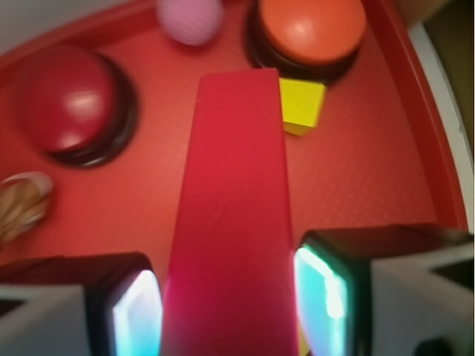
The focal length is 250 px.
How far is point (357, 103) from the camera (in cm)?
18.3
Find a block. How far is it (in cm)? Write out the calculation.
Pixel: (302, 96)
Endpoints: (297, 135), (303, 81)
Size in pixels = √((303 - 297)² + (135 - 81)²) = 54 px
Actual size ≈ 3.6 cm
Distance from the camera = focal length × actual size / size in pixels = 250 × 3.6 / 54 = 16.7 cm
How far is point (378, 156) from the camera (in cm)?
18.3
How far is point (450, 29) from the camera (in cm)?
17.3
